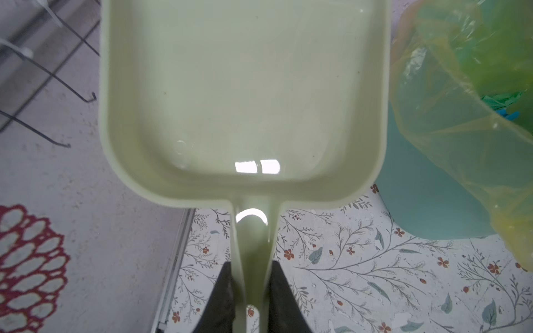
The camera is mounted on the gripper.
how far forward must the claw go to be level with the pale-green plastic dustpan
Report lengths in centimeters. No need to be exact.
5 cm
alignment move for the pale-green plastic dustpan? Report lengths in centimeters. No need to be exact.
Left: 0 cm and up: 8 cm
